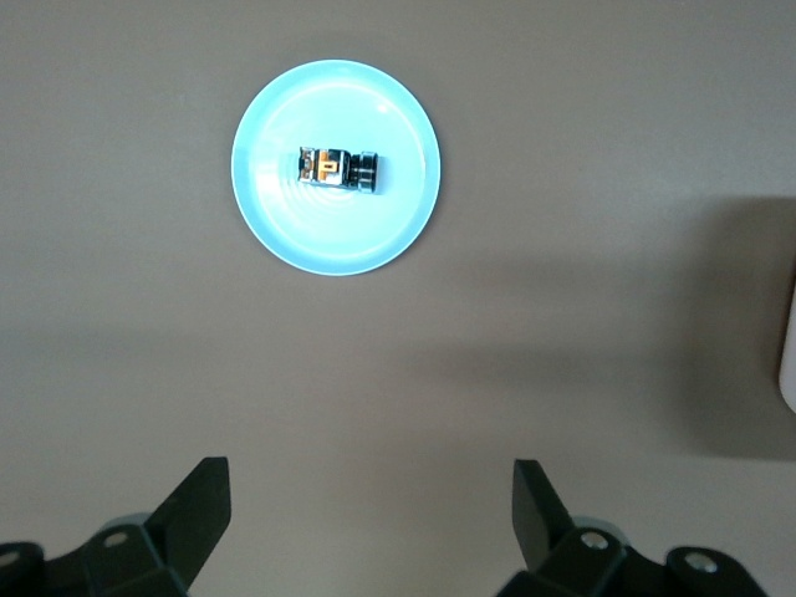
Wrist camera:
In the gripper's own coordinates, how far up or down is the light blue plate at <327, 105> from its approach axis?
21.5 centimeters up.
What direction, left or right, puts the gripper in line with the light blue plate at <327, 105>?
left
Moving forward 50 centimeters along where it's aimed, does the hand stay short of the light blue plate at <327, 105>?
No.
